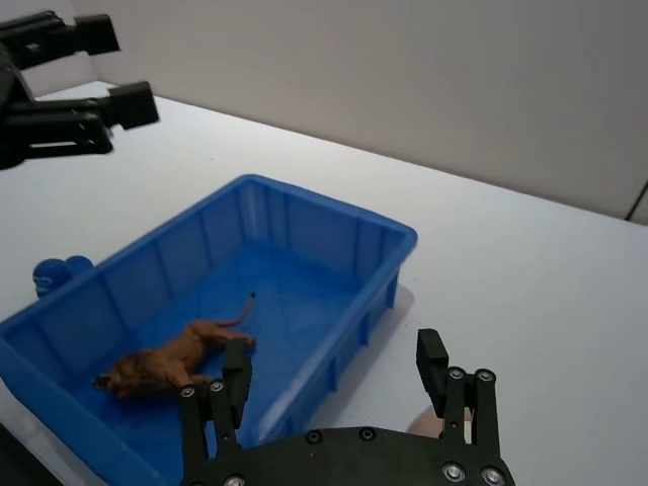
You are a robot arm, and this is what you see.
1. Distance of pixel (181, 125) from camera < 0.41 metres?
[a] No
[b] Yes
a
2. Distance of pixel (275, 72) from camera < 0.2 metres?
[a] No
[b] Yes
a
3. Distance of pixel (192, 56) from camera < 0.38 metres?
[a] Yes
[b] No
b
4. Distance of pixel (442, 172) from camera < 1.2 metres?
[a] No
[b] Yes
b
